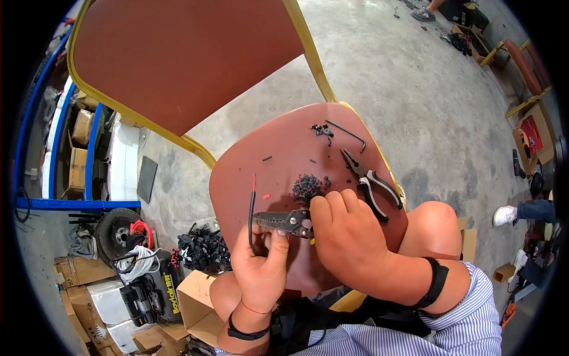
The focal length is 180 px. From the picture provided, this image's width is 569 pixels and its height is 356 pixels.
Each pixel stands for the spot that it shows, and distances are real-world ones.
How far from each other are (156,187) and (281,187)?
1.197 m

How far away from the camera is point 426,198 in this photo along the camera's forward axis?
0.657 m

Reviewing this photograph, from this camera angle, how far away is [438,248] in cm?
20.7

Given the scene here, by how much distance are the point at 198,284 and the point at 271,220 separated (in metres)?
0.708

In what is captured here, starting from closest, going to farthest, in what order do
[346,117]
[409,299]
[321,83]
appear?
1. [409,299]
2. [346,117]
3. [321,83]

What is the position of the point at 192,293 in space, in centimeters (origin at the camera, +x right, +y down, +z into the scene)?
(-42.5, 49.1, 60.1)

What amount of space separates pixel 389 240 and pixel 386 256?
5.22 inches

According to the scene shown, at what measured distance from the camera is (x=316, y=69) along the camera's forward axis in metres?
0.352

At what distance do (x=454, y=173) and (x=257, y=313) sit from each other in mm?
987

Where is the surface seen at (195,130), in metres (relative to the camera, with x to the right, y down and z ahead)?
(-0.586, -0.313, 1.000)

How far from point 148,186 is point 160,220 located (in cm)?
28.7

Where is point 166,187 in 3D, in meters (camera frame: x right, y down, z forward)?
(-0.848, 0.041, 1.048)

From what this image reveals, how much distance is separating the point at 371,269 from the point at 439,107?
0.969 meters

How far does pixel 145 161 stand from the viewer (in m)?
1.131

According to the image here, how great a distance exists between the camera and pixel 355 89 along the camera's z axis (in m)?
0.771

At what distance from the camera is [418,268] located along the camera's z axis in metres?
0.170

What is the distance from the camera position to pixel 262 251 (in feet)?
0.811

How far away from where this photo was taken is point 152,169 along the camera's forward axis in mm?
1084

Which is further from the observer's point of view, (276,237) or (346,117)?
(346,117)

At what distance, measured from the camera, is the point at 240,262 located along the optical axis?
20.2 centimetres

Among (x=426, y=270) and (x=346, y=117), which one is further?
(x=346, y=117)

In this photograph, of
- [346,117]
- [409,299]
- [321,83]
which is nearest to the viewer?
[409,299]
